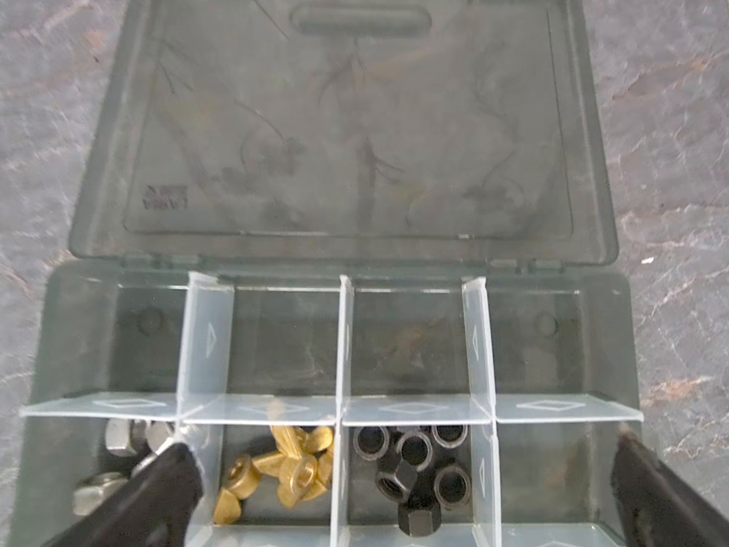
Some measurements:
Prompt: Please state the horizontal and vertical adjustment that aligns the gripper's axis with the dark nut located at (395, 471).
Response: Aligning the claw with the dark nut located at (395, 471) in the tool frame takes 0.4 cm left and 11.7 cm down.

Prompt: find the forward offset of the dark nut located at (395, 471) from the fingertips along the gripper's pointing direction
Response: Along where the gripper points, the separation between its tips and the dark nut located at (395, 471) is 8.5 cm.

